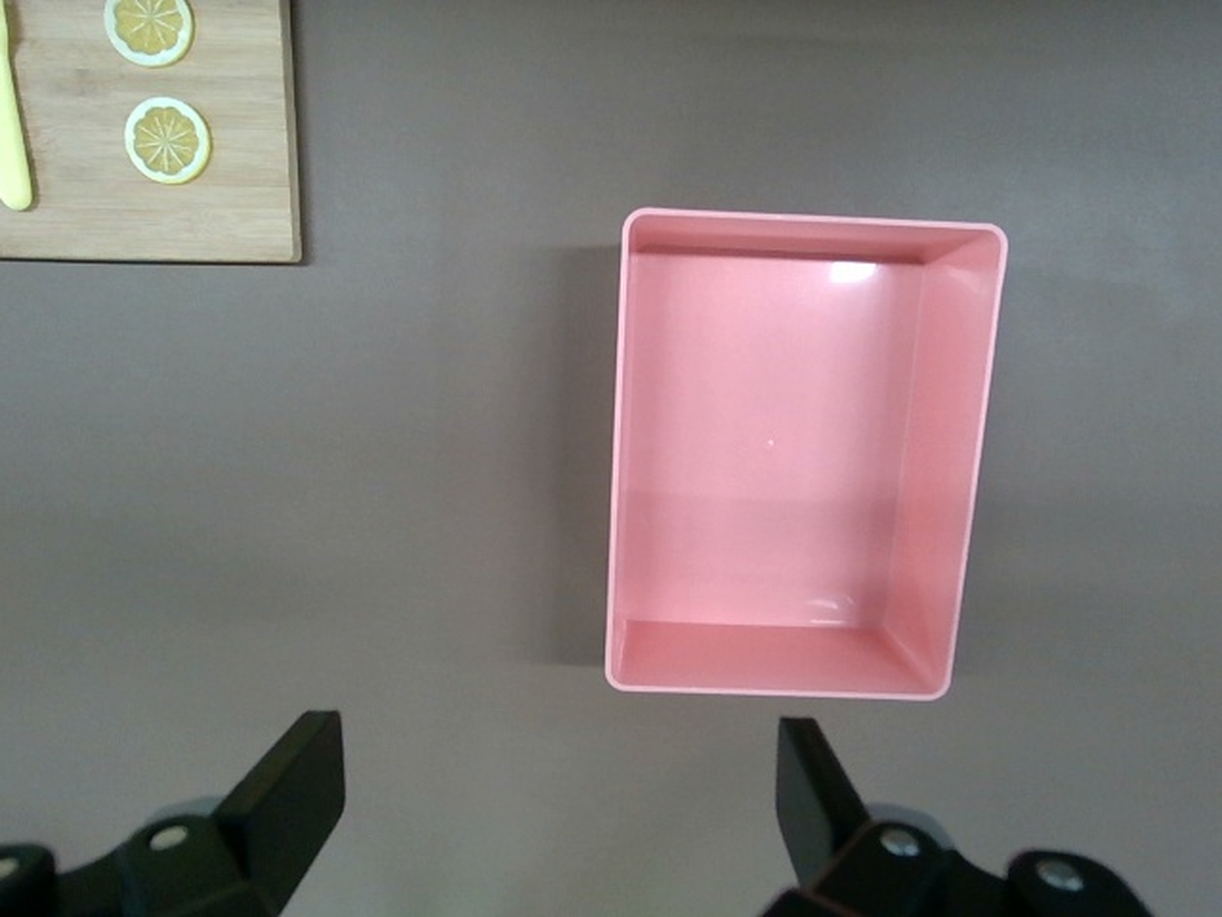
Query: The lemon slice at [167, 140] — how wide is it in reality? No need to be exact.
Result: 0.06 m
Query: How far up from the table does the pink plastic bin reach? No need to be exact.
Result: 0.09 m
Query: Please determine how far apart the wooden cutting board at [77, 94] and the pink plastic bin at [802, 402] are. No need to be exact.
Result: 0.57 m
